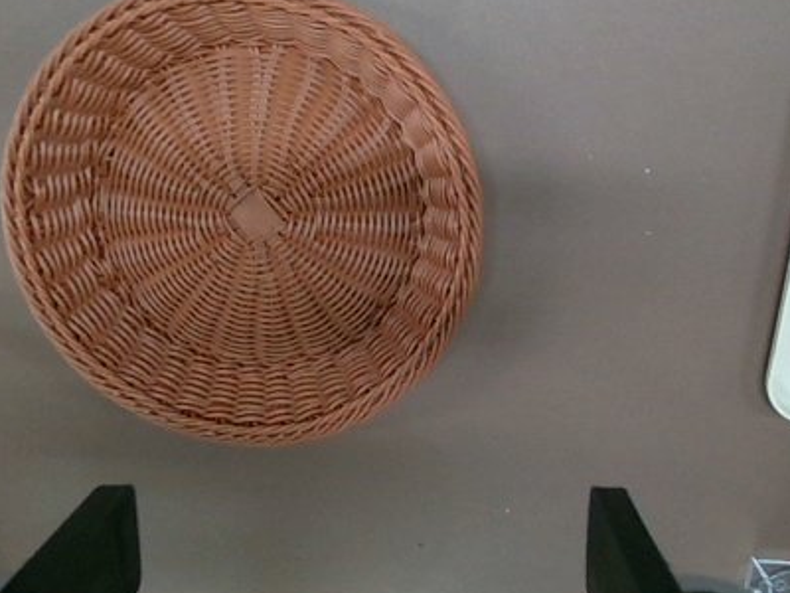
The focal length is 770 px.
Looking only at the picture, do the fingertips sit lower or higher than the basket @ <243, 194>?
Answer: Lower.
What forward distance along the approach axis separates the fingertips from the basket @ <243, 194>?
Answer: 35.0 cm.
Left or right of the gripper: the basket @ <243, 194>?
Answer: Left.
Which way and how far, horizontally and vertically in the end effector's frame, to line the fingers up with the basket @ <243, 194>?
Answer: Left: 10.5 cm / up: 3.4 cm.
